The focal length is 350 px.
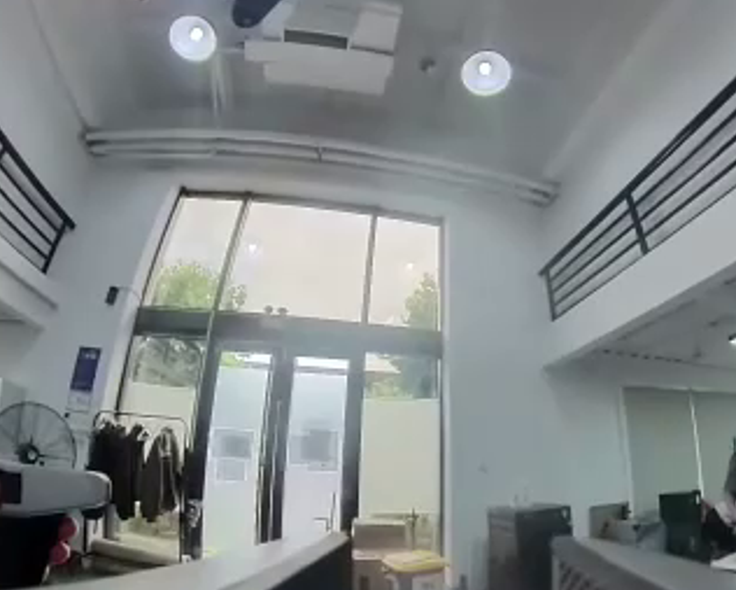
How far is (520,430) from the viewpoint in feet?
11.107

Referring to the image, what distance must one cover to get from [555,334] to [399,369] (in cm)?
184.5

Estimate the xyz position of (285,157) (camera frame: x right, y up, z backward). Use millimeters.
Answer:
(-1079, 1769, -4582)

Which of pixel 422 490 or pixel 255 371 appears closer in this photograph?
pixel 422 490

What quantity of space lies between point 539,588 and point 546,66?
5865 millimetres

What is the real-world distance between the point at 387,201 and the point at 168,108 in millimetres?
3697

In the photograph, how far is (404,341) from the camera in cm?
398.0

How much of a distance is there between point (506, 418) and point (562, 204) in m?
2.915

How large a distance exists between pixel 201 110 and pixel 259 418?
14.619 feet

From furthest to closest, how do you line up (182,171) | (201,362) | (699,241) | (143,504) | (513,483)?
1. (182,171)
2. (201,362)
3. (513,483)
4. (143,504)
5. (699,241)

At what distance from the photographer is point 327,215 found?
485.8 centimetres

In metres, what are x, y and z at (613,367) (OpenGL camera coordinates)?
(3.208, -0.850, -3.825)

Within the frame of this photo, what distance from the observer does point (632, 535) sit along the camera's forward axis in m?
2.413

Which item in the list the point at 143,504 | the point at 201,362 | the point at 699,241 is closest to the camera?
the point at 699,241

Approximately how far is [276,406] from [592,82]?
5.086m

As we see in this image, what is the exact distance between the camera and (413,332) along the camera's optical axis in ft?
13.245

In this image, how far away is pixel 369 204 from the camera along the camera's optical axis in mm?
4887

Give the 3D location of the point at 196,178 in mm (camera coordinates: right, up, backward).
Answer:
(-2282, 1582, -4650)

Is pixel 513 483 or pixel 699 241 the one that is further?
pixel 513 483

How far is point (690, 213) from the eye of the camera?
6.991 ft

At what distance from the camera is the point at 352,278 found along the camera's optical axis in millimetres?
4423

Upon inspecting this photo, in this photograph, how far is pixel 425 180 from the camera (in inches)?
190.00

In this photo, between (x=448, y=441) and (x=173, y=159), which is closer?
(x=448, y=441)
